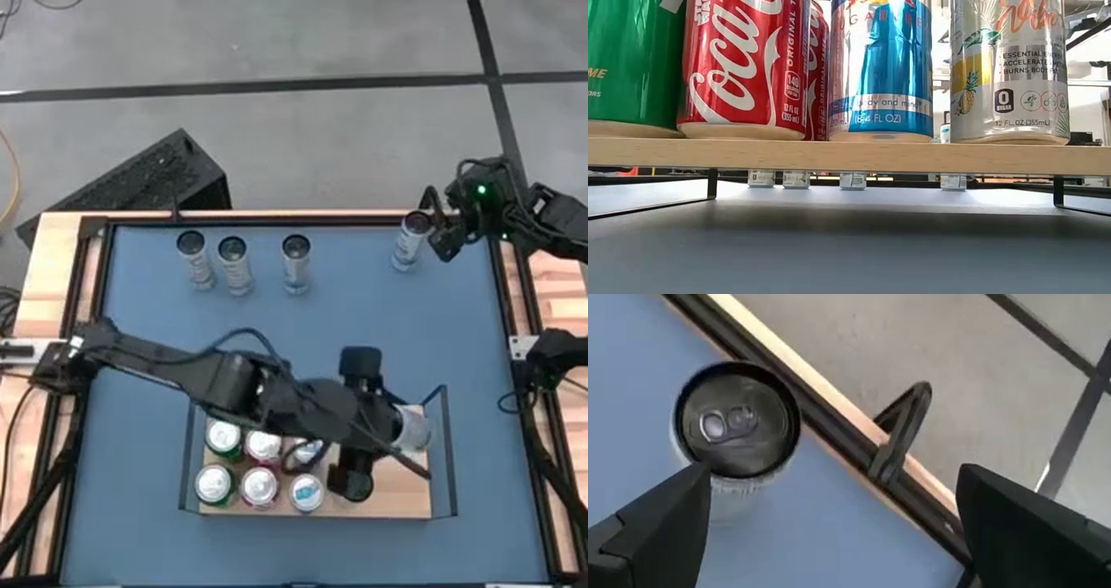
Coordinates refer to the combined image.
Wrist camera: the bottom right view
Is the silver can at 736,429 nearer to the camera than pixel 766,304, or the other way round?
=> The silver can at 736,429
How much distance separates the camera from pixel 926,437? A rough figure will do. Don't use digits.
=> One hundred forty centimetres
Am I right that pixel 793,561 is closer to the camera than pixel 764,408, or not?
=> No
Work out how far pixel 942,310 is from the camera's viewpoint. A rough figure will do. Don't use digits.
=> One hundred sixty centimetres
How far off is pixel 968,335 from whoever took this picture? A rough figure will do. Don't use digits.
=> One hundred sixty centimetres
